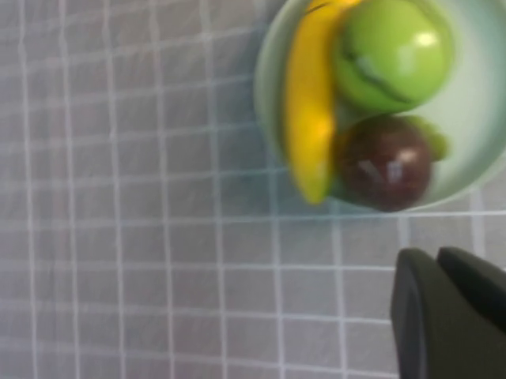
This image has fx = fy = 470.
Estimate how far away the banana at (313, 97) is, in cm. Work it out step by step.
Actual size ≈ 3.9 cm
Endpoints: (283, 93), (334, 101)
Apparent size = √((334 - 283)² + (101 - 93)²) = 52 px
Depth = focal length · actual size / apparent size = 470 · 3.9 / 52 = 35.2 cm
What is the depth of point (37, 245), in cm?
47.8
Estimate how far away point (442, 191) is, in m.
0.34
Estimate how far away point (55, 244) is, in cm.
47.0
